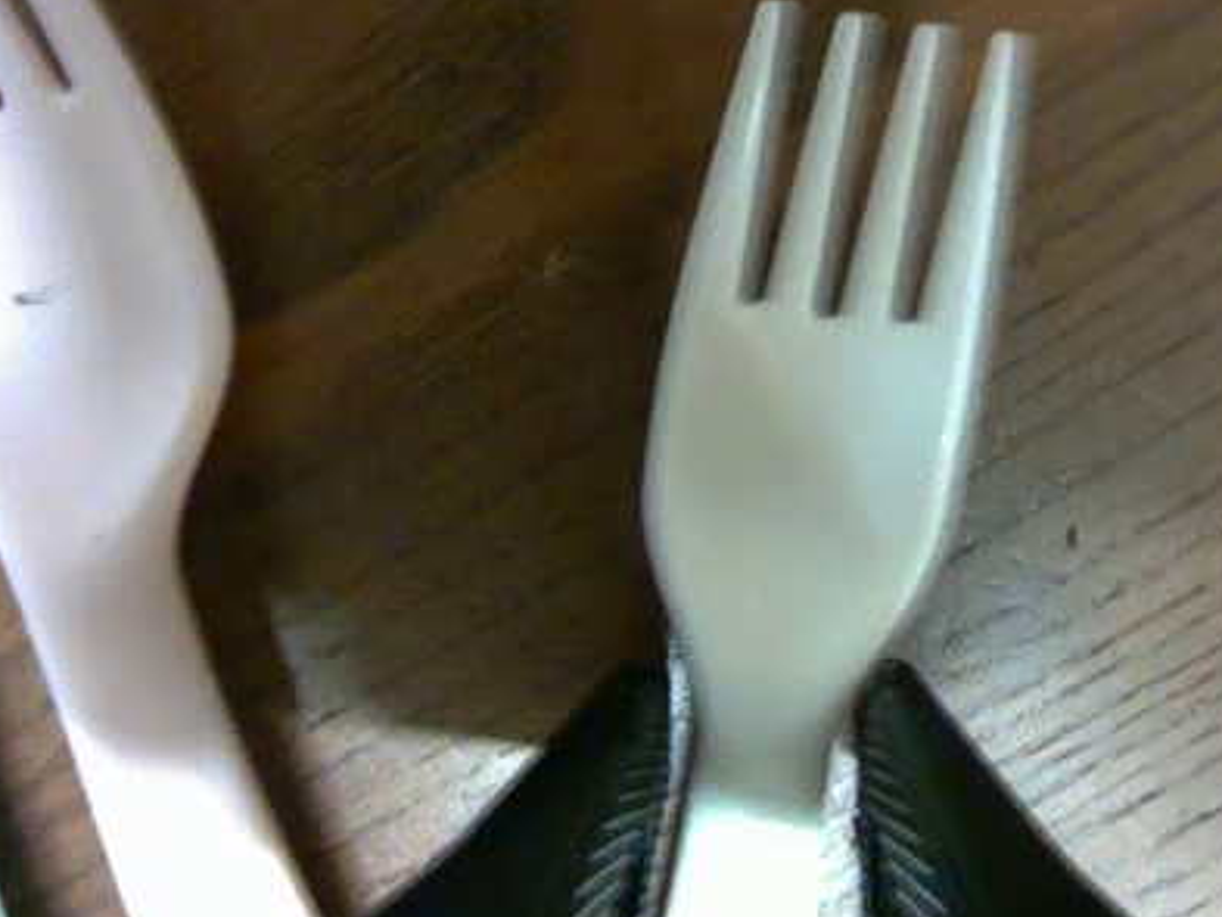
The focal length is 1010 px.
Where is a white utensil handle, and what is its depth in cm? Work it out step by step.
Position in the image: (203, 868)
Edges: (79, 773), (228, 720)
Apparent size = sqrt((228 - 79)^2 + (773 - 720)^2) = 158 px
Physical size: about 1.4 cm
Depth = focal length * physical size / apparent size = 1010 * 1.4 / 158 = 8.9 cm
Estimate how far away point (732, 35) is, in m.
0.08
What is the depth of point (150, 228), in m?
0.07
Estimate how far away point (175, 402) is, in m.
0.08
